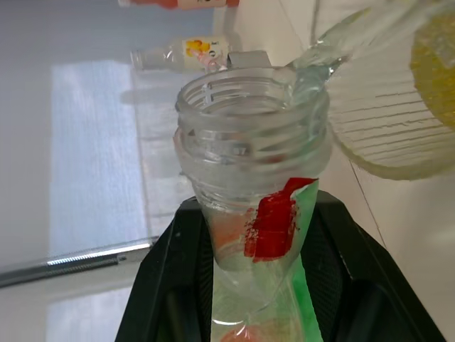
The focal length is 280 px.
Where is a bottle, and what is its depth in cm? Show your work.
Position in the image: (182, 55)
Opposite edges: (131, 59), (229, 50)
Span in pixels = √((229 − 131)² + (59 − 50)²) = 98 px
True span ≈ 17.7 cm
Distance = focal length × true span / span in pixels = 280 × 17.7 / 98 = 50.6 cm
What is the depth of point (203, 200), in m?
0.07
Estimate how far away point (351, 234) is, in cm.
6.4
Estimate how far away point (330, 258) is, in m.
0.06
